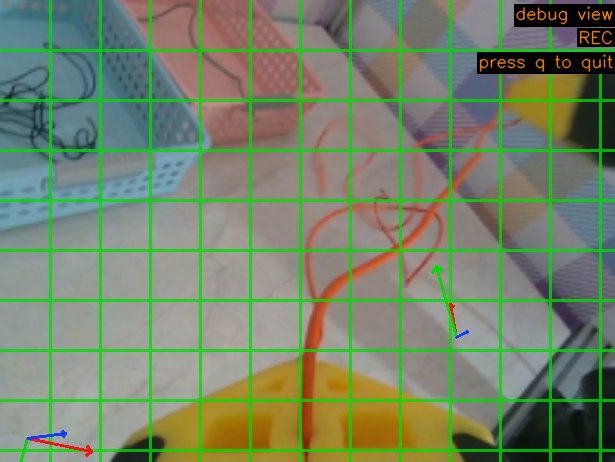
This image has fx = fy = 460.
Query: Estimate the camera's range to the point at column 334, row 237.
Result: 0.555 m
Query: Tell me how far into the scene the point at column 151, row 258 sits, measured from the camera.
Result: 0.417 m
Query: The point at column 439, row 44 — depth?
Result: 0.815 m
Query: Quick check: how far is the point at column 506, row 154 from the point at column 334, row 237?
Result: 0.405 m
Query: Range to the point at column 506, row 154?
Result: 0.778 m
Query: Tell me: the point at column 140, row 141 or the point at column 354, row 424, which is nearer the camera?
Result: The point at column 354, row 424
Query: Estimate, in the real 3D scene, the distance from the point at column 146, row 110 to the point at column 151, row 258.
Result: 0.164 m
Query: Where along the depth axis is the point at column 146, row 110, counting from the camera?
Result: 0.474 m
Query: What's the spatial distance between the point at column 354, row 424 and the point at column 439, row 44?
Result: 0.861 m
